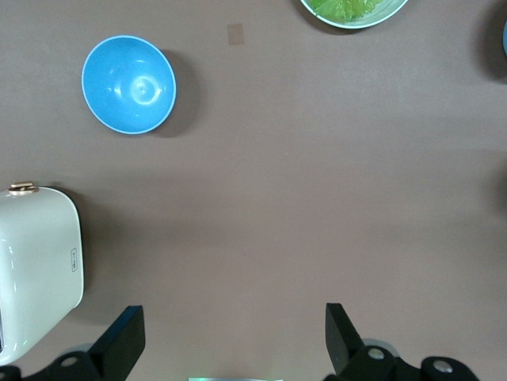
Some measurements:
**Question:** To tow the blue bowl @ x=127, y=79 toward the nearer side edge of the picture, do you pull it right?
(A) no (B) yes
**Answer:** A

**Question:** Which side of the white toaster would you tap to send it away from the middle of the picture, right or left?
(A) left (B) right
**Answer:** B

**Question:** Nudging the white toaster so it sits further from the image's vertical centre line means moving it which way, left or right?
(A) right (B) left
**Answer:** B

